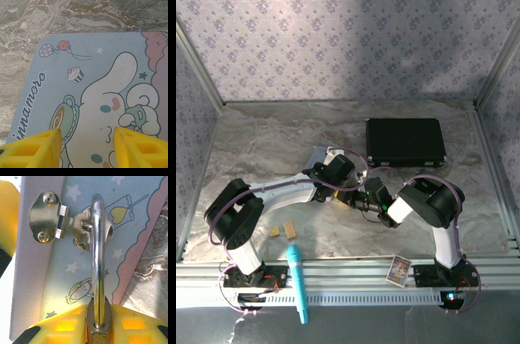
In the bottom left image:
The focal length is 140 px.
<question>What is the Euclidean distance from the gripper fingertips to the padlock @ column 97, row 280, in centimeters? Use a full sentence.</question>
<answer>From the fingertips, the distance to the padlock @ column 97, row 280 comes to 4.0 cm.</answer>
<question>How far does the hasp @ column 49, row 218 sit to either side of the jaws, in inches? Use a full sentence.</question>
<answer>Measured sideways from the fingers, the position of the hasp @ column 49, row 218 is 0.9 in left.</answer>
